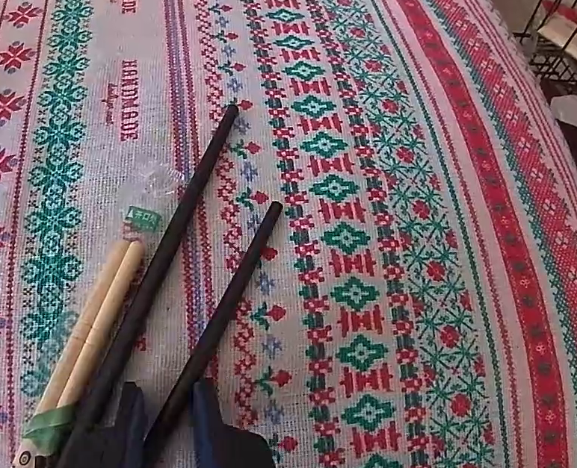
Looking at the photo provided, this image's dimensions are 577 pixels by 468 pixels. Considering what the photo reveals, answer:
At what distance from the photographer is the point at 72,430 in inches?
4.09

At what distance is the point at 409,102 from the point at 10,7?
7.06 inches

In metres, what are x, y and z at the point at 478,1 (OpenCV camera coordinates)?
(0.119, -0.135, 0.229)

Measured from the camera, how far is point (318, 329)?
0.133 m

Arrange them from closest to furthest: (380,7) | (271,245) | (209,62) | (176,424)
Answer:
(176,424) → (271,245) → (209,62) → (380,7)

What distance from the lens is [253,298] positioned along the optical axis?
13.4 centimetres

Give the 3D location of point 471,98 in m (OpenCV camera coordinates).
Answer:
(0.084, -0.060, 0.187)

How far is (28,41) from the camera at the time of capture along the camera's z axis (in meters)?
0.160

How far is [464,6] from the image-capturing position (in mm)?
221

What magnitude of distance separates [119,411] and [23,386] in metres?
0.040

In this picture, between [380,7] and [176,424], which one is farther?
[380,7]

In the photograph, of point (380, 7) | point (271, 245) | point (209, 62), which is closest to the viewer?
point (271, 245)

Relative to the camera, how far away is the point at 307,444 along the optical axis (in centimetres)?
12.0

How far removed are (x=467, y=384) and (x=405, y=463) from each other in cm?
3.2

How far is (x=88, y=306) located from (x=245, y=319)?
45 millimetres

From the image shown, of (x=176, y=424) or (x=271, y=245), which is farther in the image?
(x=271, y=245)

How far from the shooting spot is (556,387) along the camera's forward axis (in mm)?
139

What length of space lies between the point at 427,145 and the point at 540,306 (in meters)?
0.073

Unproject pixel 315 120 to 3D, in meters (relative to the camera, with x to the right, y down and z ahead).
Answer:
(0.011, -0.041, 0.165)

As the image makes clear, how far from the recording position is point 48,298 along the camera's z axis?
0.121 metres

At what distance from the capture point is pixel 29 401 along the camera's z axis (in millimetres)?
108

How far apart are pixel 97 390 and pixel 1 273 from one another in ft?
0.162

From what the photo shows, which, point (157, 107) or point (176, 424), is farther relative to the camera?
point (157, 107)
